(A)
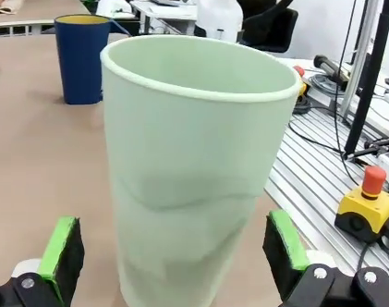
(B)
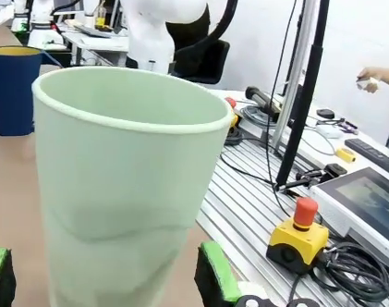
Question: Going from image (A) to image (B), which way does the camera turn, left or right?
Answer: right

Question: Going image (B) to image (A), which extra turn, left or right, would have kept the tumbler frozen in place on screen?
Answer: right

